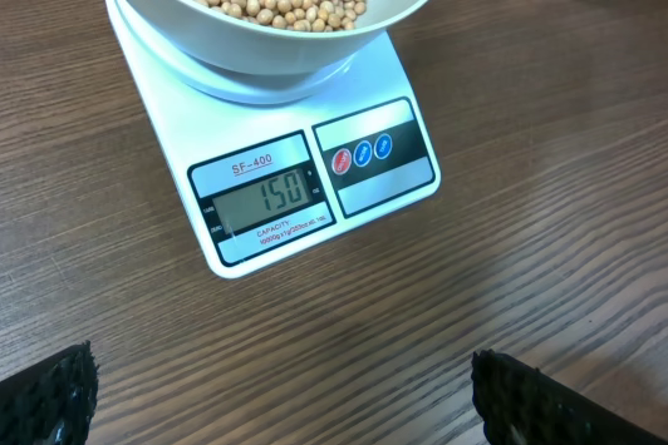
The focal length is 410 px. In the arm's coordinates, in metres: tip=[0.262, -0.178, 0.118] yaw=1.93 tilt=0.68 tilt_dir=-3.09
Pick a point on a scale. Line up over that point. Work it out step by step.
Scale: at (381, 188)
Where the gripper would land: (235, 331)
Offset right in the image ≈ 0.080 m
Offset up in the image ≈ 0.081 m
Image right, in the arm's axes = (cos(yaw), sin(yaw)) = (cos(1.93), sin(1.93)) = (-0.352, 0.936)
Image up, in the arm's axes = (-sin(yaw), cos(yaw)) = (-0.936, -0.352)
Move = offset right · image right + offset up · image up = 0.080 · (-0.352, 0.936) + 0.081 · (-0.936, -0.352) = (-0.104, 0.046) m
Goal = tip + move = (0.262, -0.178) + (-0.104, 0.046) = (0.158, -0.132) m
Length of the move = √((-0.104)² + 0.046²) = 0.114 m
Already lined up (within 0.02 m)? 0.114 ≥ 0.02, so no
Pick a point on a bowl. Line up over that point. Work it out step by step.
Bowl: at (256, 63)
Where the gripper would land: (235, 331)
Offset right in the image ≈ -0.003 m
Offset up in the image ≈ 0.112 m
Image right, in the arm's axes = (cos(yaw), sin(yaw)) = (cos(1.93), sin(1.93)) = (-0.352, 0.936)
Image up, in the arm's axes = (-sin(yaw), cos(yaw)) = (-0.936, -0.352)
Move = offset right · image right + offset up · image up = -0.003 · (-0.352, 0.936) + 0.112 · (-0.936, -0.352) = (-0.104, -0.042) m
Goal = tip + move = (0.262, -0.178) + (-0.104, -0.042) = (0.158, -0.220) m
Length of the move = √((-0.104)² + (-0.042)²) = 0.112 m
Already lined up (within 0.02 m)? 0.112 ≥ 0.02, so no
